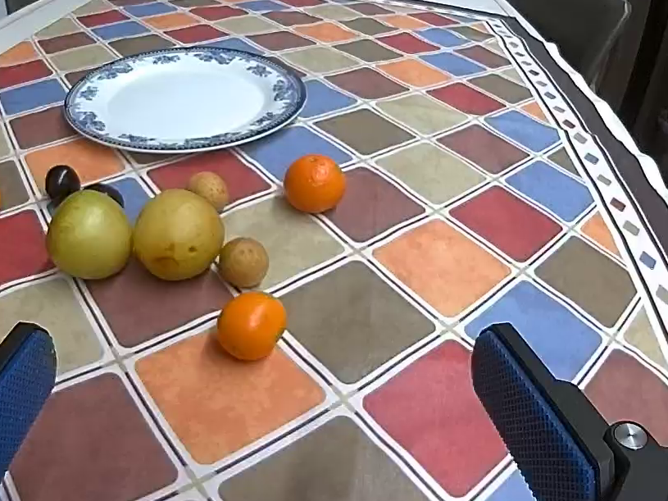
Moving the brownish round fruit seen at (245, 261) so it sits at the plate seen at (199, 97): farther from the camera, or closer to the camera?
farther
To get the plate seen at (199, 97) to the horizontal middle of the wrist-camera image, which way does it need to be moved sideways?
right
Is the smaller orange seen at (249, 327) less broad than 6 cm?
yes
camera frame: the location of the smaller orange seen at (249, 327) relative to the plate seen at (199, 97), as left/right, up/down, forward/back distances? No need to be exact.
right by 5 cm, then down by 14 cm, then back by 24 cm
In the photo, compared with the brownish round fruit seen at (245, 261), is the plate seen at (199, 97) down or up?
up
